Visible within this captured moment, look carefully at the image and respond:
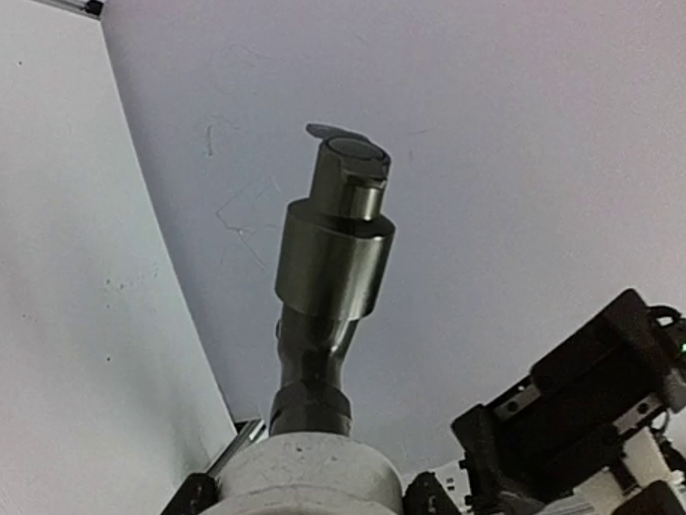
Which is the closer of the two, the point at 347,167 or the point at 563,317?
the point at 347,167

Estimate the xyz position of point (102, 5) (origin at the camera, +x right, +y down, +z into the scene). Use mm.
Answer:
(-401, -422, 720)

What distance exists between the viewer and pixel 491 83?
2.092 ft

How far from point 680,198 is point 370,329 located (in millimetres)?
486

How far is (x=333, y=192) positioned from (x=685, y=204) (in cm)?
68.6

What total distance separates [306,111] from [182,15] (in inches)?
10.19

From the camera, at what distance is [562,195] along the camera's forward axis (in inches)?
25.38

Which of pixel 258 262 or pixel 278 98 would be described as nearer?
pixel 278 98

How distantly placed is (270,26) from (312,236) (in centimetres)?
65.3

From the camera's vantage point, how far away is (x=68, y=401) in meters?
0.470

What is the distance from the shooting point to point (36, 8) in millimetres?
552

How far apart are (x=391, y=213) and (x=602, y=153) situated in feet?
1.003

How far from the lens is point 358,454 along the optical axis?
0.089m

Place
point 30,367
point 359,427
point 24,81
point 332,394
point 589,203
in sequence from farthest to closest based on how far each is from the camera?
point 359,427 → point 589,203 → point 24,81 → point 30,367 → point 332,394

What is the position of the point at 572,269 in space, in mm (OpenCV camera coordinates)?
(317, 19, 658)

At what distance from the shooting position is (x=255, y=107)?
70.7 cm

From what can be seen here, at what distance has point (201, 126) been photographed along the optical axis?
0.726 metres

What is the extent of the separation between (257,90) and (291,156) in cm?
11.0

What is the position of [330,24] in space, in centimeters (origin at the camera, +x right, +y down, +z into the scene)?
(-1.4, -32.5, 66.5)

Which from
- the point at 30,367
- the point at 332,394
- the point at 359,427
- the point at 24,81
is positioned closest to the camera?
the point at 332,394

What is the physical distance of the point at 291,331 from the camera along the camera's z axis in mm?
135

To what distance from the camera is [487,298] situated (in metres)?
0.690

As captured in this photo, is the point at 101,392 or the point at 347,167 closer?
the point at 347,167
